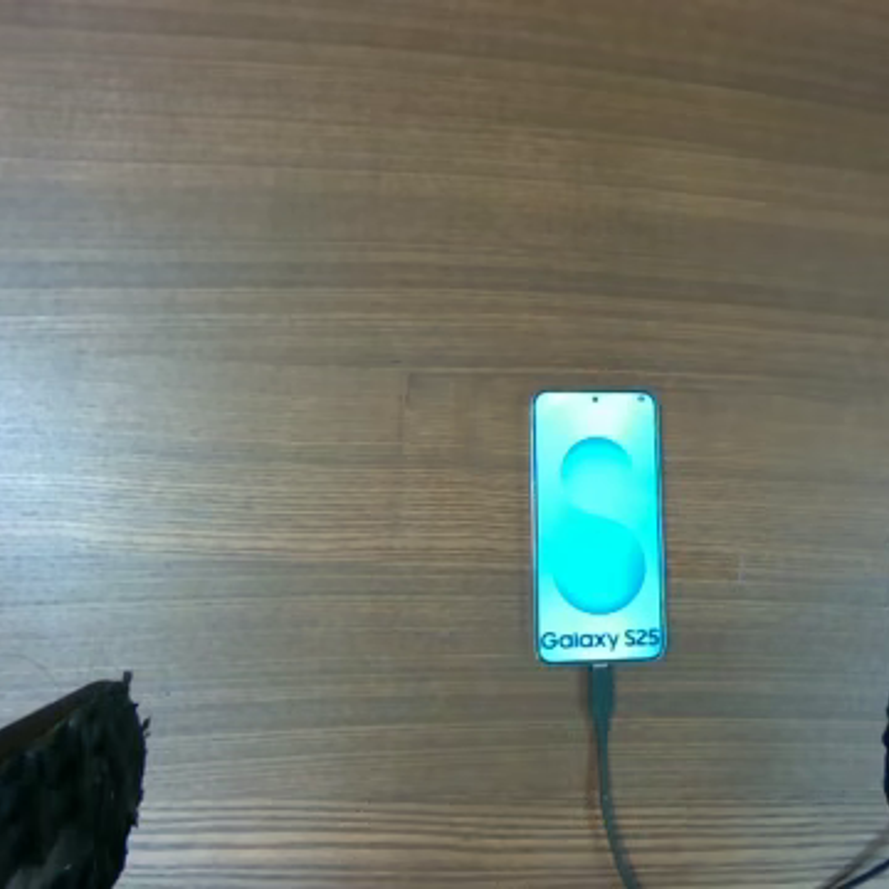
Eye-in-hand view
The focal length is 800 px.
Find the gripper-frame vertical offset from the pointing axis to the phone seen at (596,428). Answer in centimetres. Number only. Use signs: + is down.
11.1
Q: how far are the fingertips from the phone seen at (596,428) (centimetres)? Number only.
34.7
